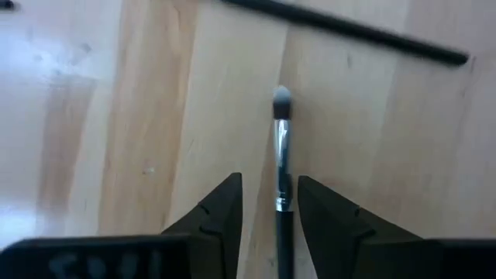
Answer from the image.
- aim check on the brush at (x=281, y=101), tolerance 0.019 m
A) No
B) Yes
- A
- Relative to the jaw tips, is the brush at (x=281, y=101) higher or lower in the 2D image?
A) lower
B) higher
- B
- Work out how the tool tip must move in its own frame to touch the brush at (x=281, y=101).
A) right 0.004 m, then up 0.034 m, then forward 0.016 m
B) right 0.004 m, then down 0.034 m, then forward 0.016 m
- A
